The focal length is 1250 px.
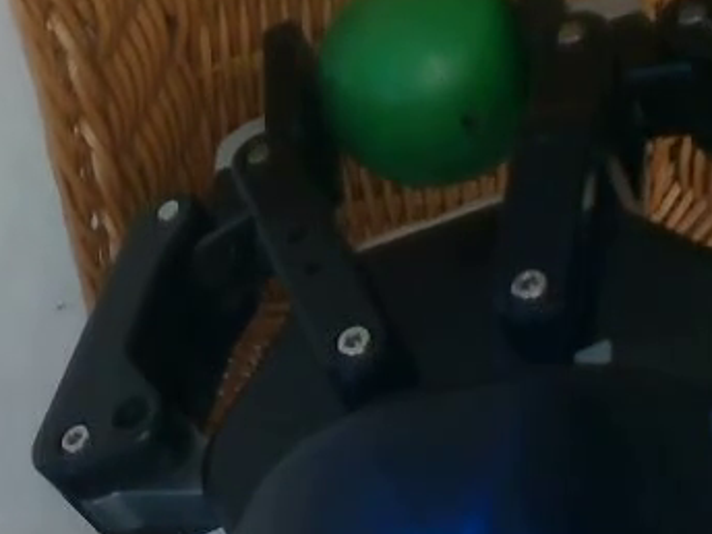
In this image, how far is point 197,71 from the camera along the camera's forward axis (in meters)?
0.32

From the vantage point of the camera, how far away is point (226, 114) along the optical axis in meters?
0.33

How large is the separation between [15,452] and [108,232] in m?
0.14

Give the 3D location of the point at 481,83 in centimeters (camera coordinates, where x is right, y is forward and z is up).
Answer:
(2.0, 19.9, 2.9)

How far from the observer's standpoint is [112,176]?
285 millimetres

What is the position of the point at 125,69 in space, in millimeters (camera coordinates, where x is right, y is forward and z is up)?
(-53, 286, 46)

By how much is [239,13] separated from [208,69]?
1.7 centimetres

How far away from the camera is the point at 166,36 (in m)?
0.30

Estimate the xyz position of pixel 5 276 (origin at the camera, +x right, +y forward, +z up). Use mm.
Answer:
(-104, 369, -3)

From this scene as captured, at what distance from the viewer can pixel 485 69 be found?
0.652ft

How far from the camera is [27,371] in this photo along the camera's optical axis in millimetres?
391

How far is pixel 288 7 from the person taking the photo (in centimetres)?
31.7

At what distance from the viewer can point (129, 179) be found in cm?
29.5

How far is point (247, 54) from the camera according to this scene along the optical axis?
321mm
